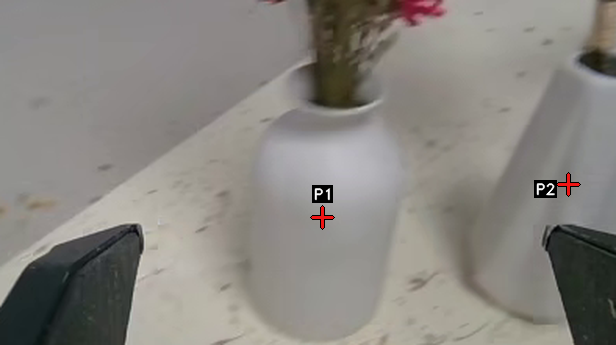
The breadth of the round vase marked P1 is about 7 cm.
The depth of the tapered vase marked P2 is 31 cm.
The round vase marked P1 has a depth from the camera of 29 cm.
